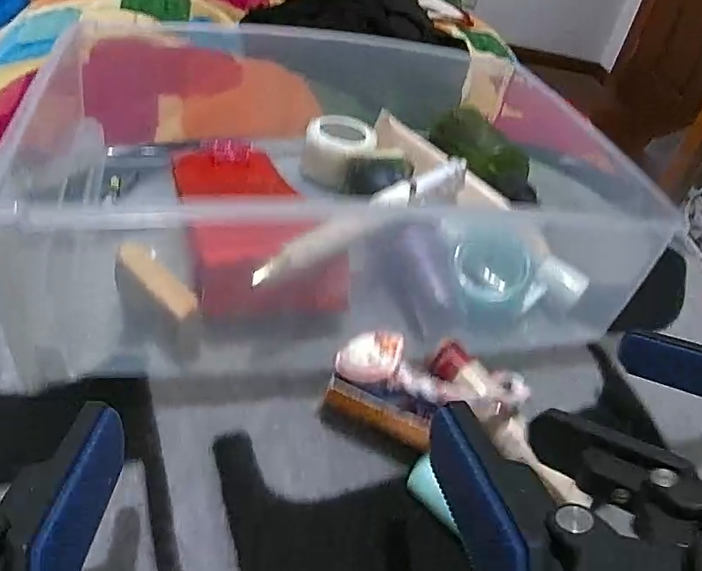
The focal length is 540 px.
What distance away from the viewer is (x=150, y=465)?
5.90 inches

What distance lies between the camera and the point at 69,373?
0.523 ft

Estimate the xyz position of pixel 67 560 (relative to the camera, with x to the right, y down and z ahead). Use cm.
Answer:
(-4.5, 4.6, 7.1)

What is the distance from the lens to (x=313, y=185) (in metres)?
0.277

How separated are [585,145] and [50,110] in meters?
0.245

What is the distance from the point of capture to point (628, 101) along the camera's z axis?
6.958ft

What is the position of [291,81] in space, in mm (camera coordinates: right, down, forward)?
(-30, -108, 269)

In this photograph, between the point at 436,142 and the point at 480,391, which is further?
the point at 436,142

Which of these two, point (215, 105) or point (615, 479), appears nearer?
point (615, 479)

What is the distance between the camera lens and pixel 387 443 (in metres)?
0.177

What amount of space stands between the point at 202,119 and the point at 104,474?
0.718ft

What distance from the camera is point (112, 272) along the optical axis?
0.443ft

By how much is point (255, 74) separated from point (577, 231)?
0.177 metres

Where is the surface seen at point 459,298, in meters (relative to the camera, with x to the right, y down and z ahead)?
(0.038, 0.005, 0.185)

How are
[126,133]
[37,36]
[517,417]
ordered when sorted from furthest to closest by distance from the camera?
[37,36], [126,133], [517,417]

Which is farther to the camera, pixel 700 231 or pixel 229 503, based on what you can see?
pixel 700 231

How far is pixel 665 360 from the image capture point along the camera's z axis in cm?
18.0

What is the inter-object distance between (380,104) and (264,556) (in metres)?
0.240

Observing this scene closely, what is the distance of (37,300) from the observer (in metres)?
0.132

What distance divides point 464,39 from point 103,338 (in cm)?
77.1

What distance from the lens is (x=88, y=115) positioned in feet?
0.809

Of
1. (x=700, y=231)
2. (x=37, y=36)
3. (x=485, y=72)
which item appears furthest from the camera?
(x=700, y=231)

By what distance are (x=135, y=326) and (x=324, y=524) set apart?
8.3 centimetres
